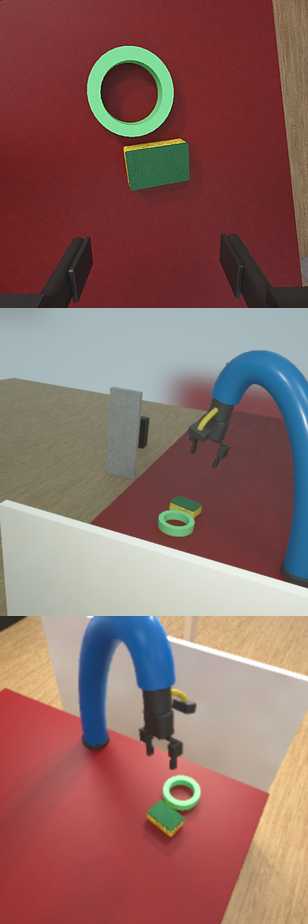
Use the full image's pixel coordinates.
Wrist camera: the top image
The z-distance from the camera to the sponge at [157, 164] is twenty-eight centimetres.
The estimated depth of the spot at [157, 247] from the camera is thirty-six centimetres.
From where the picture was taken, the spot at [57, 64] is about twenty-five centimetres away.
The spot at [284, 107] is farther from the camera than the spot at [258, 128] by eighty-one centimetres.
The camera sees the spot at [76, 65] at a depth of twenty-six centimetres.
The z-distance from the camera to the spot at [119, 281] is thirty-six centimetres.
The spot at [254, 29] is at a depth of twenty-nine centimetres.
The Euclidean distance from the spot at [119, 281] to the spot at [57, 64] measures thirty-six centimetres.
